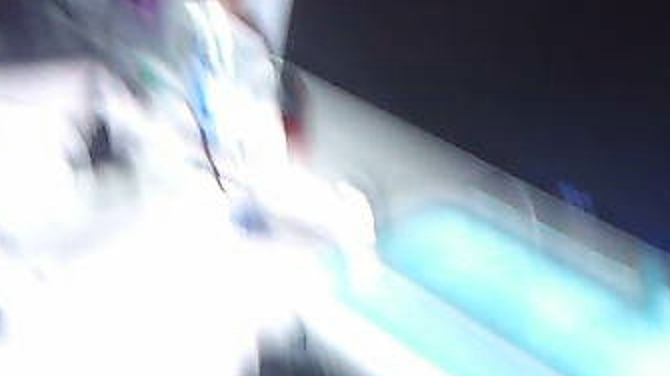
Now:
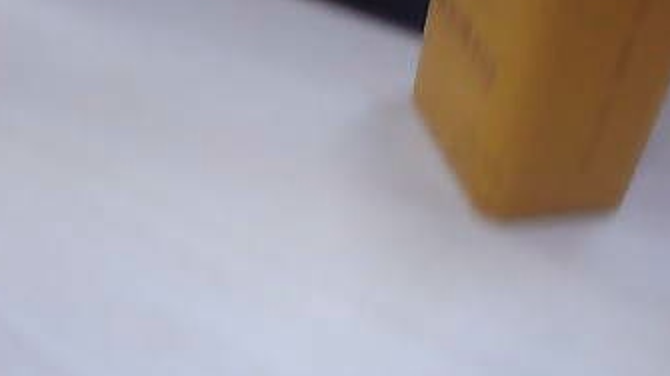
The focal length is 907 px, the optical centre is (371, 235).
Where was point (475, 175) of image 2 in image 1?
out of view
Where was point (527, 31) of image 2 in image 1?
out of view
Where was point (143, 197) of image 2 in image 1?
out of view
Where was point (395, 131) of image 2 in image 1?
out of view
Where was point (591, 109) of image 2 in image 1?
out of view
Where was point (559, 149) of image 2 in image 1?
out of view
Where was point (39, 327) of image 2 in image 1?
out of view
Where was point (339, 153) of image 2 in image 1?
out of view
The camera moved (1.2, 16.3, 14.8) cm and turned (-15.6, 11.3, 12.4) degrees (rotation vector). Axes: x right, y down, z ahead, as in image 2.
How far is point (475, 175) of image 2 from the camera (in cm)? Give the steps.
Match in image 1: out of view, so can't triangulate
Estimated depth ≈ 30.7 cm
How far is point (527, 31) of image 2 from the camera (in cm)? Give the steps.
Match in image 1: out of view, so can't triangulate
Estimated depth ≈ 26.4 cm
